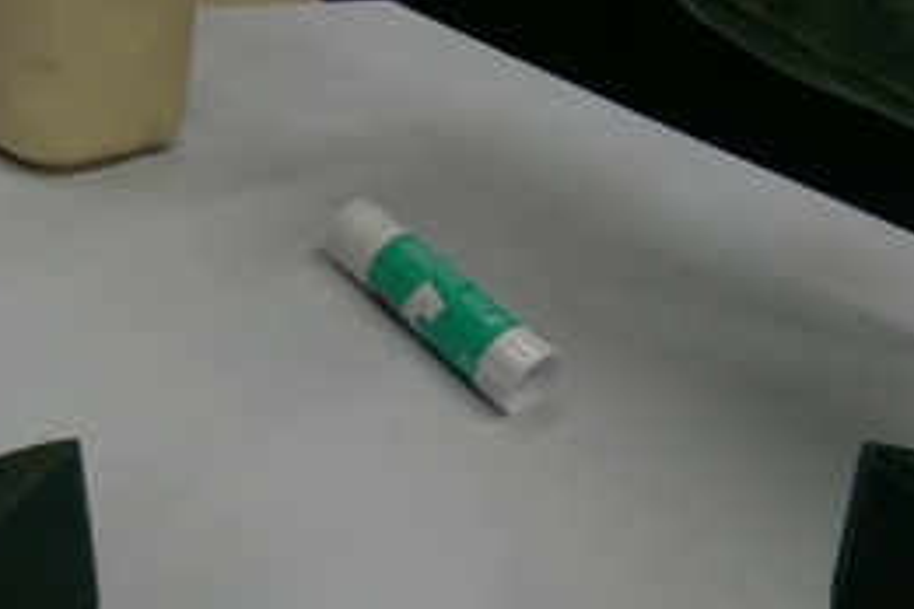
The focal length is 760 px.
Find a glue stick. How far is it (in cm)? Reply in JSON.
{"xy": [446, 309], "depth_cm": 24.8}
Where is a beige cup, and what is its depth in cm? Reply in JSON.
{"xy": [57, 64], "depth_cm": 25.8}
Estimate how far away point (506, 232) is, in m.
0.353
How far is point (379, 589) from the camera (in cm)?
18.4
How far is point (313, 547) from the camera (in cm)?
18.9
